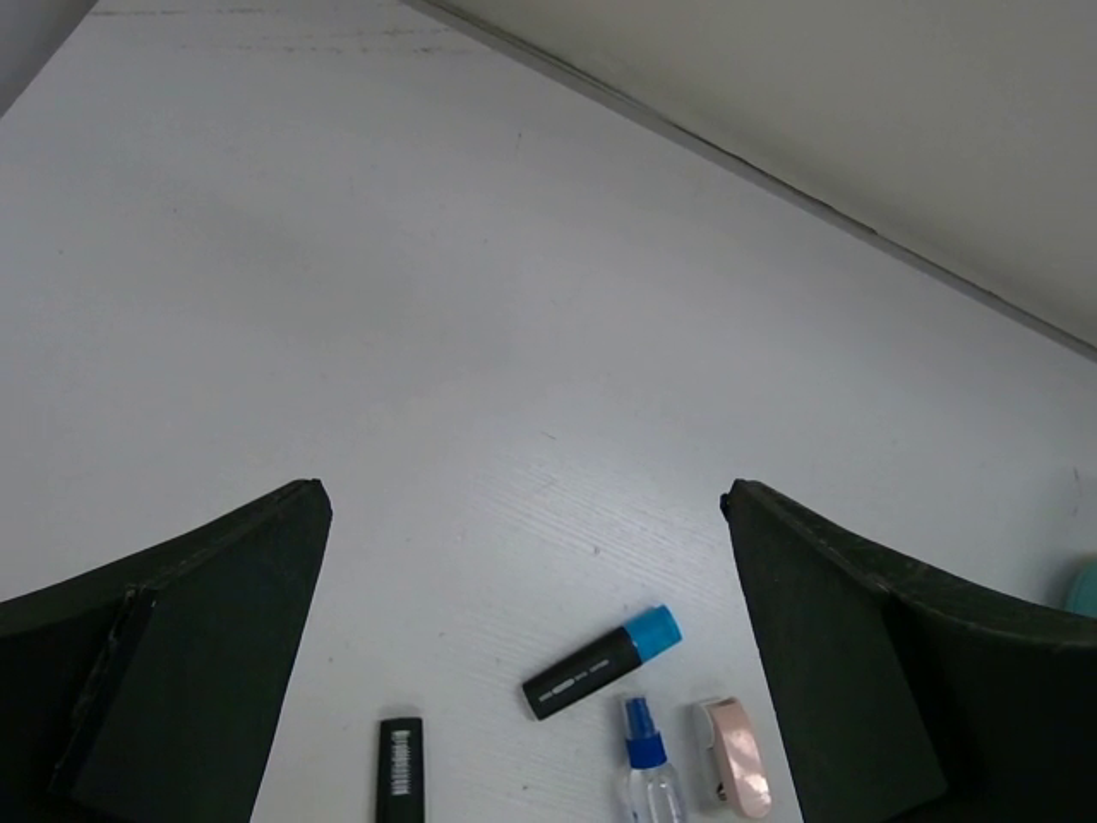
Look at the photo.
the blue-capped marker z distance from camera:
41.5cm
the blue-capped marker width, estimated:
2.6cm
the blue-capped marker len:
10.4cm
